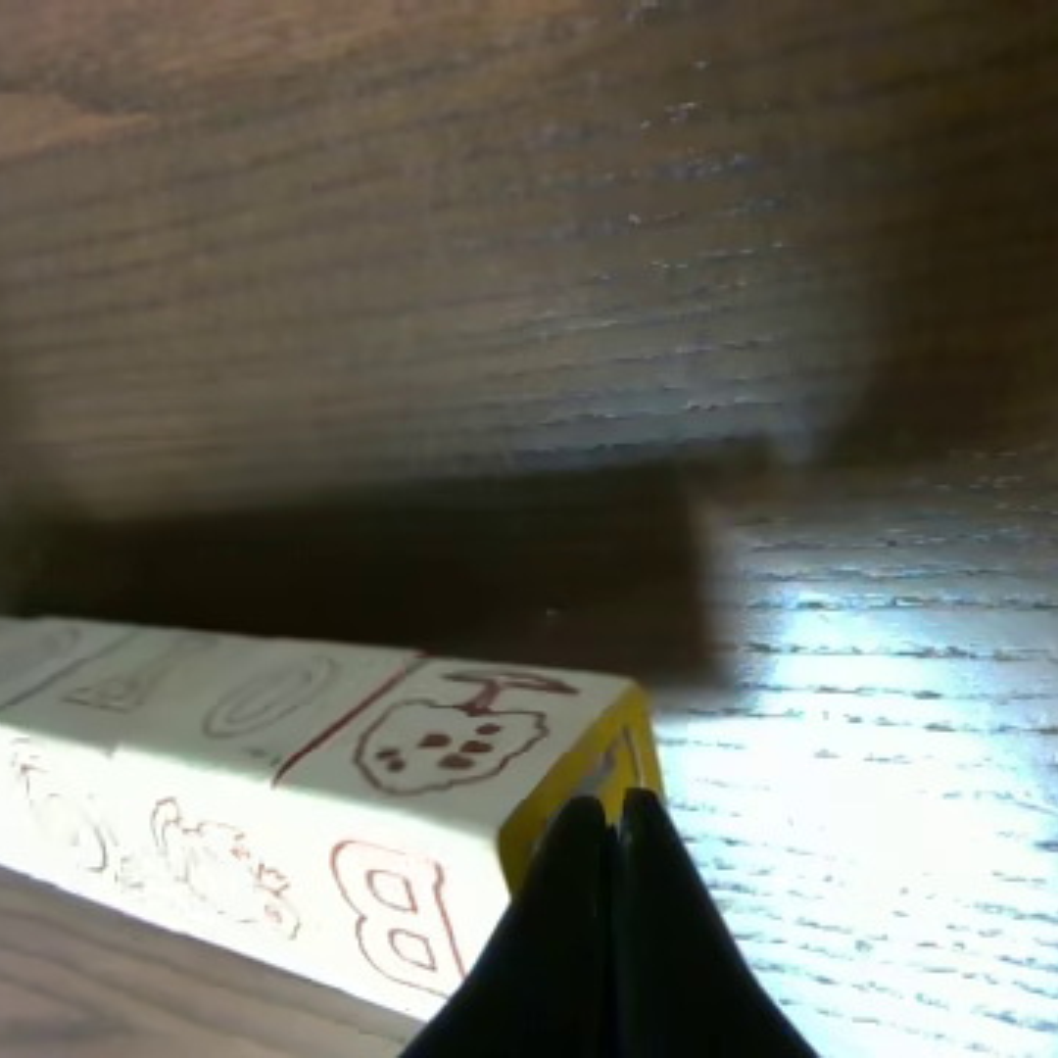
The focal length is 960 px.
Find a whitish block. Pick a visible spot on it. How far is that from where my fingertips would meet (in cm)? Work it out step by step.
Where the fingertips would meet: pixel (583, 875), depth ≈ 9.5 cm
Whitish block: pixel (283, 792), depth ≈ 10.0 cm
Forward = object depth - fingertip depth = 10.0 - 9.5 = 0.5 cm
Right of the fingertips ≈ -3.1 cm
Down from the fingertips ≈ -0.7 cm
Distance = sqrt(forward^2 + right^2 + down^2) = sqrt(0.5^2 + (-3.1)^2 + (-0.7)^2) = 3.2 cm
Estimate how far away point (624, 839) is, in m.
0.081
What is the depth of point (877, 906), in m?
0.131
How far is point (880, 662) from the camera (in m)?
0.121
